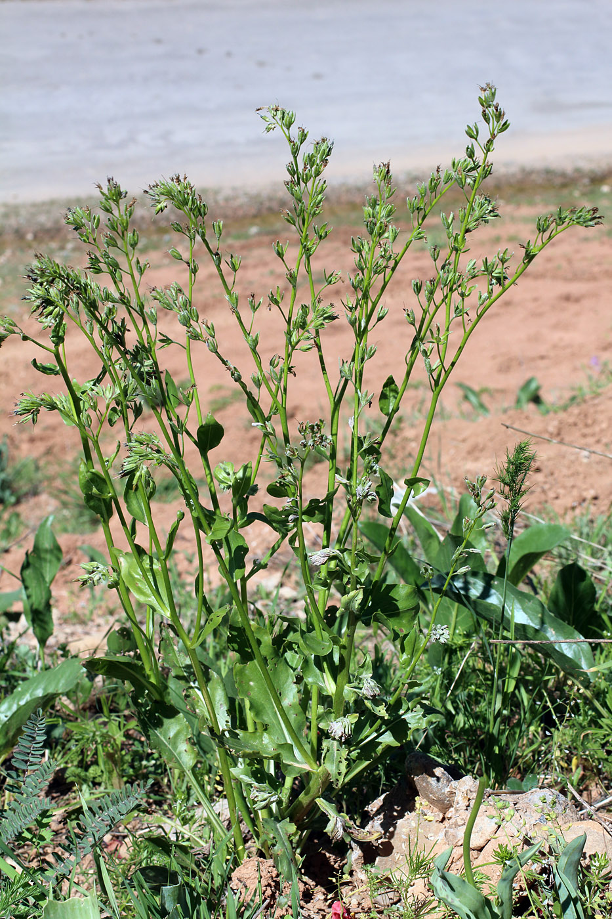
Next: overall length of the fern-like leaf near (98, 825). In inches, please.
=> 3.8 inches
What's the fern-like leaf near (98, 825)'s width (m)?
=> 0.021 meters
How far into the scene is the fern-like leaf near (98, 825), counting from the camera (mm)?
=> 769 millimeters
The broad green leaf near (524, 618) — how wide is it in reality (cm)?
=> 3.4 centimeters
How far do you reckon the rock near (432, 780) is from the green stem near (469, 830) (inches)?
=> 3.9 inches
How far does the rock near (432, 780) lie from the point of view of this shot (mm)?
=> 803 millimeters
